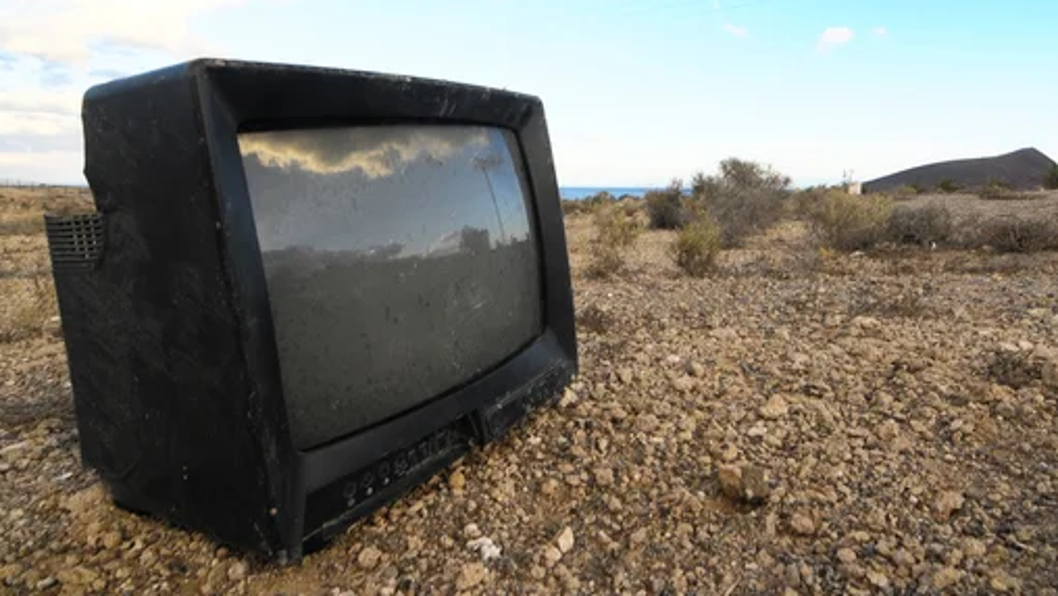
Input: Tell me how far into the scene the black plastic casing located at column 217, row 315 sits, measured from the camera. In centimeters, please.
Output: about 63.7 centimeters
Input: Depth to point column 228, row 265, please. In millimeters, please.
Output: about 626 millimeters
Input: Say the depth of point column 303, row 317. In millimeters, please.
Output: about 686 millimeters
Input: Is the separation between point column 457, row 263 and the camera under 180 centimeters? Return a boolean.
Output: true
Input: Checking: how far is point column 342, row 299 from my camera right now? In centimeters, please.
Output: about 70.5 centimeters
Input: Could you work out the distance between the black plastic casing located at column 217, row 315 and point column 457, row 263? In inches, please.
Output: about 9.4 inches
